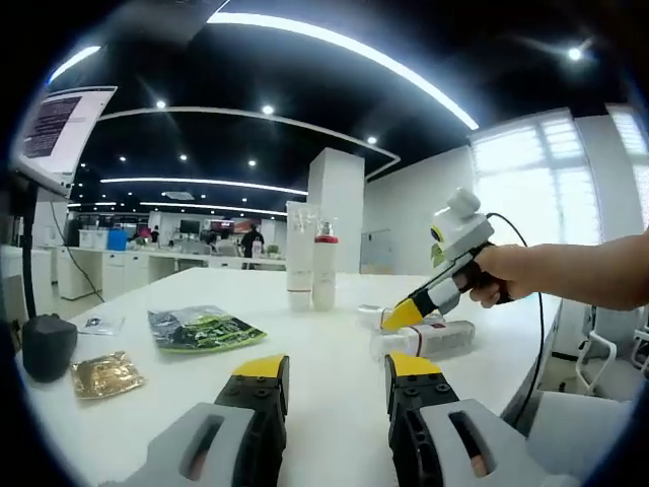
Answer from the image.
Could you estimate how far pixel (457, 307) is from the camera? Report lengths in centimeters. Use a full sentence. Pixel (457, 307) has a depth from the camera of 41.4 centimetres.
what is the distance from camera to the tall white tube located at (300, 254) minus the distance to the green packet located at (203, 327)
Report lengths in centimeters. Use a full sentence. Relative to the camera, the tall white tube located at (300, 254) is deeper than the green packet located at (203, 327) by 16.1 centimetres.
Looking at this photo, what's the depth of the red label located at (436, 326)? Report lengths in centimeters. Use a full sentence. The distance from the camera to the red label located at (436, 326) comes out to 19.2 centimetres.
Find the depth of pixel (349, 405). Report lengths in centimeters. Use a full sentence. Seen from the camera, pixel (349, 405) lies at a depth of 11.2 centimetres.
